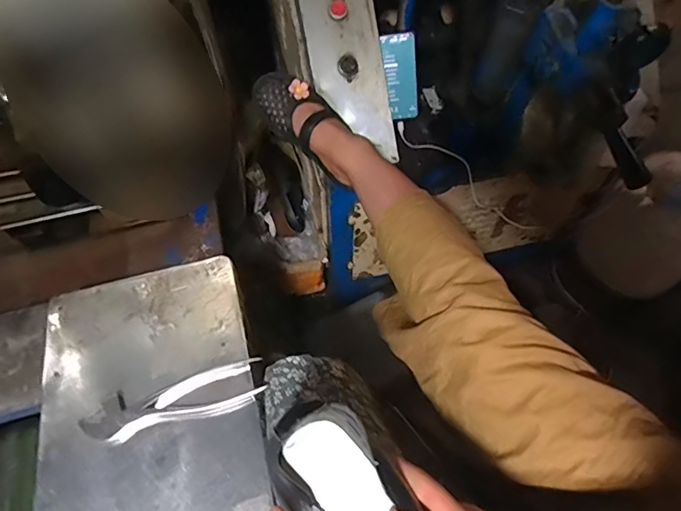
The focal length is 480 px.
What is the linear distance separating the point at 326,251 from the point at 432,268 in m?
0.56

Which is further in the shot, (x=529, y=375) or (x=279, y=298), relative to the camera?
(x=279, y=298)

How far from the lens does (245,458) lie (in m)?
0.49

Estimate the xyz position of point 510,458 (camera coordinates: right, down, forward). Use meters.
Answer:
(0.159, 0.190, 0.453)

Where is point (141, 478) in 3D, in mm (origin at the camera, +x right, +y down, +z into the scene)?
(-199, 223, 485)

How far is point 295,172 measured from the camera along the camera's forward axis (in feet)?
3.79

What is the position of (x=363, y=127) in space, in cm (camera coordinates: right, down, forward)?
(4.1, -22.5, 85.0)

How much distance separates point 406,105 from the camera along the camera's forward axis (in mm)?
923

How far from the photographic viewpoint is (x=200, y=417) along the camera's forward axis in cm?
50.8

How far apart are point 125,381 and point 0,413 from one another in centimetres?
13.7

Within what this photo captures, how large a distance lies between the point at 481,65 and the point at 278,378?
0.66m

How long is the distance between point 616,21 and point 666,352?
1135mm

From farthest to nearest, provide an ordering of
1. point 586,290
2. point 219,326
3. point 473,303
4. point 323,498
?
point 586,290, point 219,326, point 473,303, point 323,498

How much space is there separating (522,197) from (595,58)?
18.82 inches

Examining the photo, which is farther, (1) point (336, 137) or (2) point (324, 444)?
(1) point (336, 137)

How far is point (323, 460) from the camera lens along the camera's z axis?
1.145 ft

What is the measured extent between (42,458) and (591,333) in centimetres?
142.4

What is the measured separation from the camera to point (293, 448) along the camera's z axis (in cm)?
34.9

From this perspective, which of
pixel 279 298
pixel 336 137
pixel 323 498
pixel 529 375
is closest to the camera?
pixel 323 498

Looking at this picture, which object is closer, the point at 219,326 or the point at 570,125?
the point at 219,326

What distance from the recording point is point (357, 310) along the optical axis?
118.1 centimetres

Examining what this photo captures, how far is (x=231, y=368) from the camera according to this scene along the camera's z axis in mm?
532

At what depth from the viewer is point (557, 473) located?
0.42m
